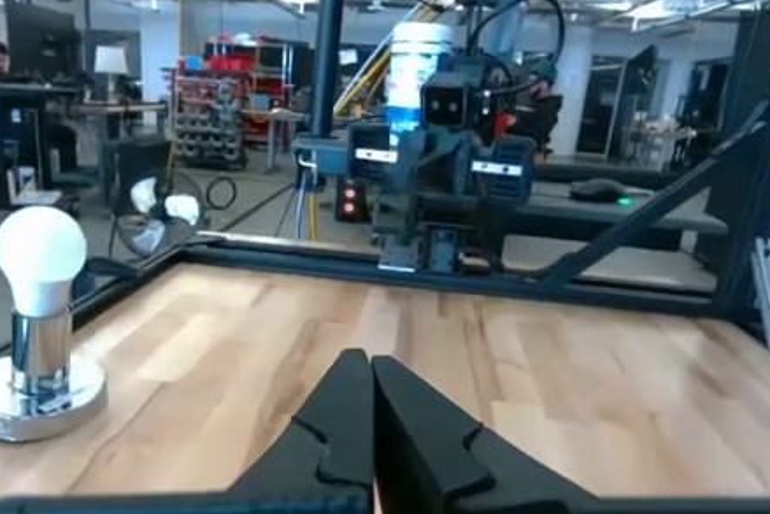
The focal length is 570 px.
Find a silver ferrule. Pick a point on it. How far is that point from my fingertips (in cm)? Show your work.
Where the fingertips would meet: at (376, 378), depth ≈ 11.0 cm
Silver ferrule: at (41, 334), depth ≈ 34.1 cm
Forward = object depth - fingertip depth = 34.1 - 11.0 = 23.1 cm
Right of the fingertips ≈ -18.1 cm
Down from the fingertips ≈ 1.4 cm
Distance = √(forward² + right² + down²) = √(23.1² + (-18.1)² + 1.4²) = 29.4 cm
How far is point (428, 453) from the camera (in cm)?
6.8
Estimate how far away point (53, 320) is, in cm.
34.4
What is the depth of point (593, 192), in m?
0.705
